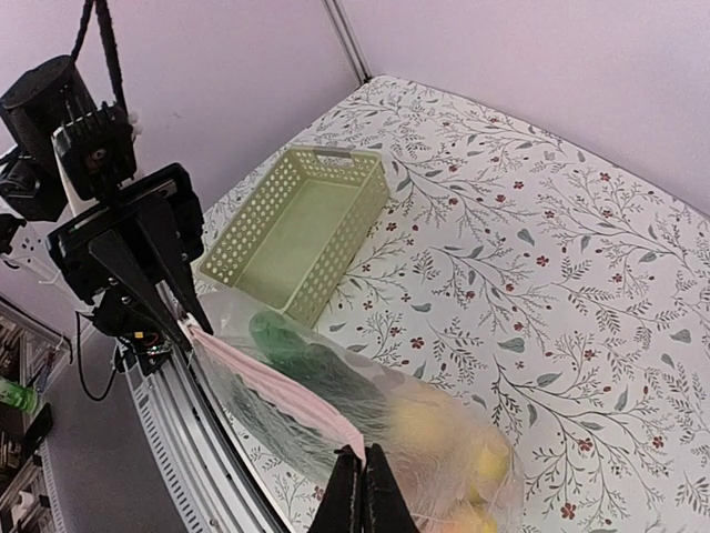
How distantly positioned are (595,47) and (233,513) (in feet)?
2.65

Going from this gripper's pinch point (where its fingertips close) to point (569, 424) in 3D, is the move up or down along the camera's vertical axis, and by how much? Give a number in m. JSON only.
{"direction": "down", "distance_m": 0.124}

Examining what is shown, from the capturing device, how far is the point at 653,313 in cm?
36.8

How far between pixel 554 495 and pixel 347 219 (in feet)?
1.44

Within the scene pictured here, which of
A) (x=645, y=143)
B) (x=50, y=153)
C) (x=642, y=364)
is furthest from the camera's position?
(x=645, y=143)

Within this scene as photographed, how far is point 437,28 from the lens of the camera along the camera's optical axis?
1.995 feet

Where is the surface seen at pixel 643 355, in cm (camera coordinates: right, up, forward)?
(33.9, -10.7, 34.9)

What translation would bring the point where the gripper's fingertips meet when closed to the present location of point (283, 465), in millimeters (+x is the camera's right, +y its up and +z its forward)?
(-96, -206, 342)

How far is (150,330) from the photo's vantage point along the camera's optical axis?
0.63m

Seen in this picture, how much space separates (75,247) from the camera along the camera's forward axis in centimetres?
17.2

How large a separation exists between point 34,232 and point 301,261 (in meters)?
0.43

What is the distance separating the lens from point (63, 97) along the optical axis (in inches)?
6.73

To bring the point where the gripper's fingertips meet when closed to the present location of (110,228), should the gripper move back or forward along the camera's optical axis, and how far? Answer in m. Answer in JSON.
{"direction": "forward", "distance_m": 0.089}

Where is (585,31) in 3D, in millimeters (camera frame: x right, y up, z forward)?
(315, 321, 387)

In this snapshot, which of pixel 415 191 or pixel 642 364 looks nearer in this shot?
pixel 642 364

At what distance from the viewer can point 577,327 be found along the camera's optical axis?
40.2 centimetres

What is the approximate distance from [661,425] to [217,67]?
950mm

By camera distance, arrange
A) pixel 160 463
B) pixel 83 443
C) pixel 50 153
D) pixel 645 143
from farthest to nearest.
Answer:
pixel 83 443 > pixel 160 463 > pixel 645 143 > pixel 50 153

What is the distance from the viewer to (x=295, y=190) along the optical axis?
705mm

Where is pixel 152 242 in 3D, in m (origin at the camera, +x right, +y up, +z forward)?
(-0.113, 0.012, 0.188)

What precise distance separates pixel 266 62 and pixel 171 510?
2.888 ft

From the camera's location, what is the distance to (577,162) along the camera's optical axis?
1.724 ft

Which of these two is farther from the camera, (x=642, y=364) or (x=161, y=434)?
(x=161, y=434)

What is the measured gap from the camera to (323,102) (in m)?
0.89

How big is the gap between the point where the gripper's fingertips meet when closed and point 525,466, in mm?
350

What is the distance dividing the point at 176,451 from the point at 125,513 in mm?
172

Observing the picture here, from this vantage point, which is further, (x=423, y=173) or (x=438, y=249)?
(x=423, y=173)
